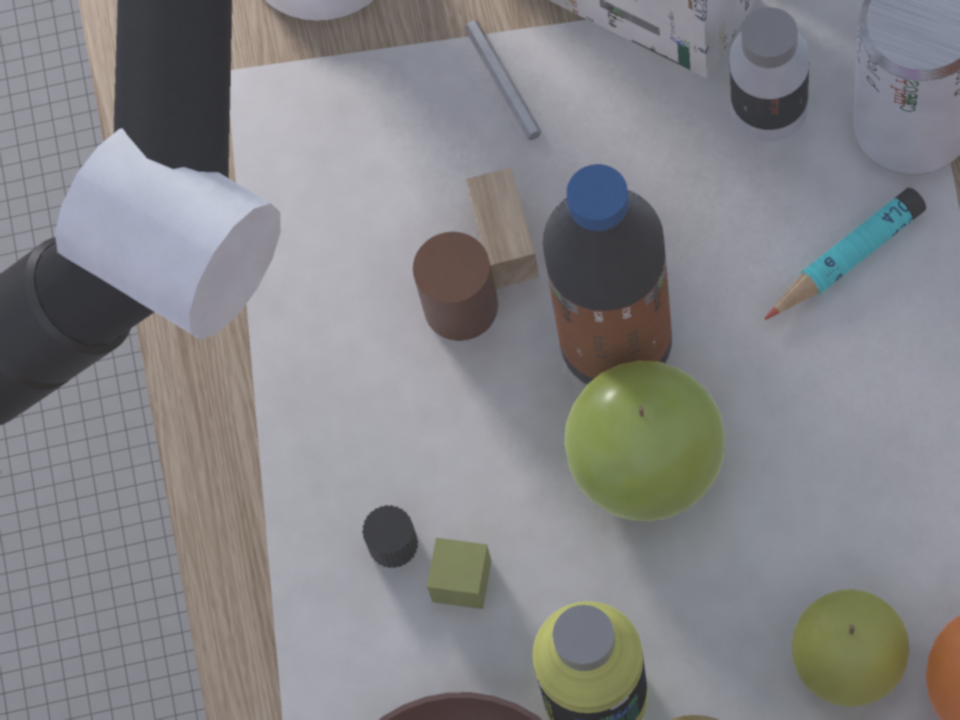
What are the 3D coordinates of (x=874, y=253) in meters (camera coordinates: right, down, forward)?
(0.216, -0.058, 1.616)

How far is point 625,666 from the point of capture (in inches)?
57.18

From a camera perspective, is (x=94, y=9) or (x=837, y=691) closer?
(x=837, y=691)

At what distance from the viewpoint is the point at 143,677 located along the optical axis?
2.287 metres

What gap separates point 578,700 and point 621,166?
0.340m

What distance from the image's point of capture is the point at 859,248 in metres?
1.601

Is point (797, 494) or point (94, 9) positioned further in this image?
point (94, 9)

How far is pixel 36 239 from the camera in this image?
2436 millimetres

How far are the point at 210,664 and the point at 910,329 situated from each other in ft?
1.370

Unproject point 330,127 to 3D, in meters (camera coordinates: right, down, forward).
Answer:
(-0.085, -0.132, 1.675)

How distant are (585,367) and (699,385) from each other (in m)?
0.072

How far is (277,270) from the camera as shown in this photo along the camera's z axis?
64.75 inches

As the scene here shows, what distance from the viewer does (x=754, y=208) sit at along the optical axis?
1.632 metres

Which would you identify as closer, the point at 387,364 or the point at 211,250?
the point at 211,250

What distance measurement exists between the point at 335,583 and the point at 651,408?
0.200m

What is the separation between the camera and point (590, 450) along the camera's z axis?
1517 mm

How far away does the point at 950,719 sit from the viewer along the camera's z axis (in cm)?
147.3
